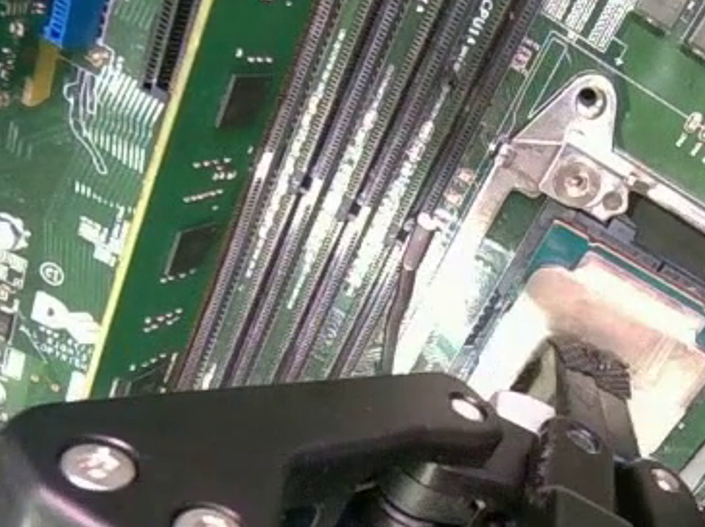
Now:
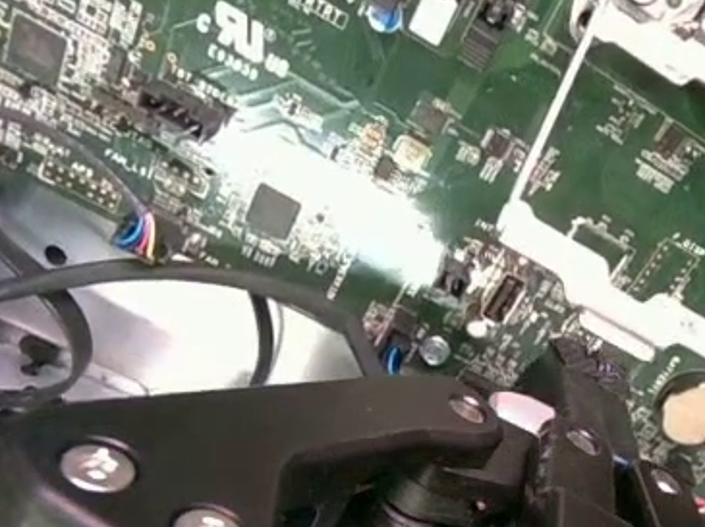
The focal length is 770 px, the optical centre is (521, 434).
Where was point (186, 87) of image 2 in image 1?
hidden
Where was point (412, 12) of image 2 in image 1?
hidden
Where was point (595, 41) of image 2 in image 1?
hidden
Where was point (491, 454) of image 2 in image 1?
on the gripper
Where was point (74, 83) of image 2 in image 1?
out of view
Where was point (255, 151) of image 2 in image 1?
out of view
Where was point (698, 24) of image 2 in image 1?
hidden
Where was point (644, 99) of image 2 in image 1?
hidden
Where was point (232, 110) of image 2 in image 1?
hidden
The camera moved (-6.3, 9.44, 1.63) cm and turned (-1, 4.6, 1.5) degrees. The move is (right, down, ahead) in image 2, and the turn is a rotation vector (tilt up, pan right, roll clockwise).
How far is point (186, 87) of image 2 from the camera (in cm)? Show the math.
Match in image 1: hidden, so can't triangulate
Depth ≈ 17.2 cm
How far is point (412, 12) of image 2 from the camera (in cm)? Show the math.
Match in image 1: hidden, so can't triangulate
Depth ≈ 15.0 cm
